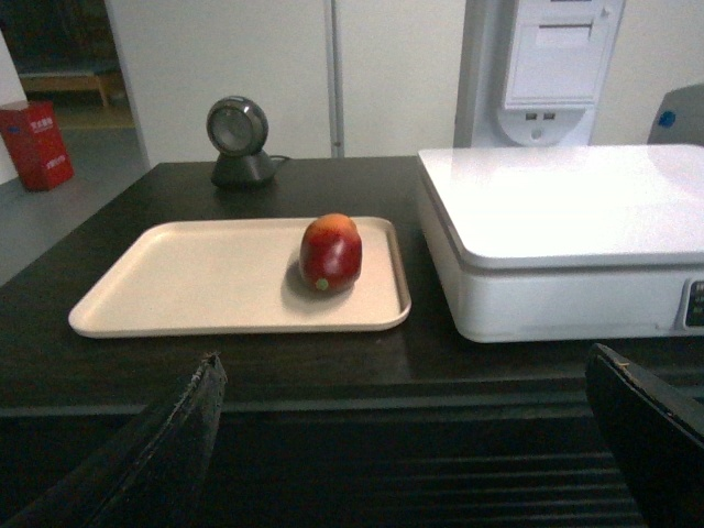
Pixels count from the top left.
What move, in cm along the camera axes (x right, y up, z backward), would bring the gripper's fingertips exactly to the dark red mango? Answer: (-3.7, 3.9, -30.0)
